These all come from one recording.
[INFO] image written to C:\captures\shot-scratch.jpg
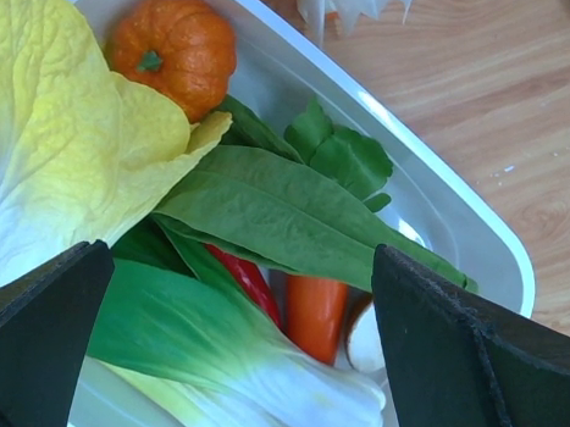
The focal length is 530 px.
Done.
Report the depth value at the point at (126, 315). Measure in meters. 0.32 meters
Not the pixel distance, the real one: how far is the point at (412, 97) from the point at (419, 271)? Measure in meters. 0.30 meters
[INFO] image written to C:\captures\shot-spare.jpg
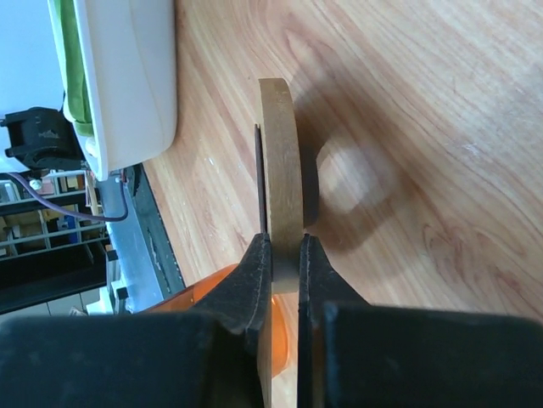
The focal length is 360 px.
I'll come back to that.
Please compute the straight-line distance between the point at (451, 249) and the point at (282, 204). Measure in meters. 0.07 meters
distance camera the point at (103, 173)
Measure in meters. 0.34 meters
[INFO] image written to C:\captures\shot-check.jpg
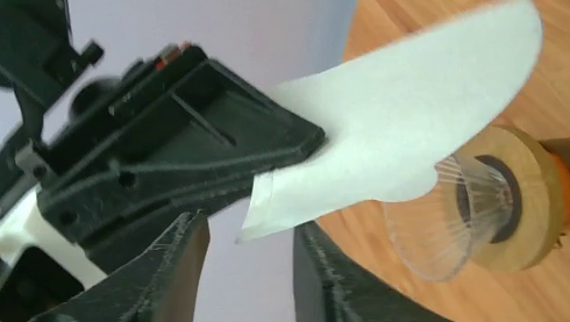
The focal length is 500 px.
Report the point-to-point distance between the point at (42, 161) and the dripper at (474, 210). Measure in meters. 0.26 meters
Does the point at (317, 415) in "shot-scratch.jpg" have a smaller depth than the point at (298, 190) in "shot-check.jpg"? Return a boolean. false
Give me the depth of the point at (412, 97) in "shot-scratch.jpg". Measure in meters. 0.40 meters
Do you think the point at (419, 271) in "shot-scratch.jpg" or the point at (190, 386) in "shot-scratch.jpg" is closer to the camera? the point at (419, 271) in "shot-scratch.jpg"
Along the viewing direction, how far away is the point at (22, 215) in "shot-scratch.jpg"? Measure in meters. 0.27 meters
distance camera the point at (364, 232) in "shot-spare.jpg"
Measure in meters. 0.17 meters
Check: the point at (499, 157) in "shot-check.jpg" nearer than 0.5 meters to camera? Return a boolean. true
